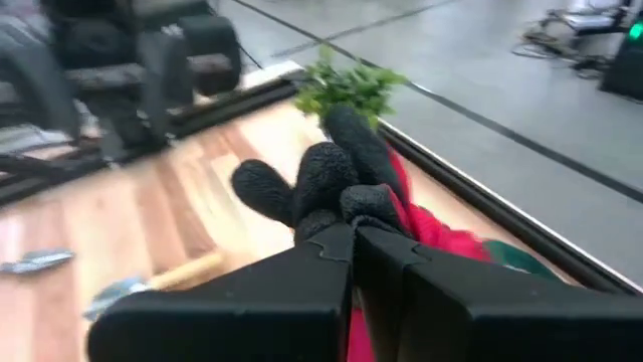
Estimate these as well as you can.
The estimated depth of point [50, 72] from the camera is 8 in.
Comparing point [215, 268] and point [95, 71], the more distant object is point [215, 268].
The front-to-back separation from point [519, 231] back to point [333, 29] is 126 in.
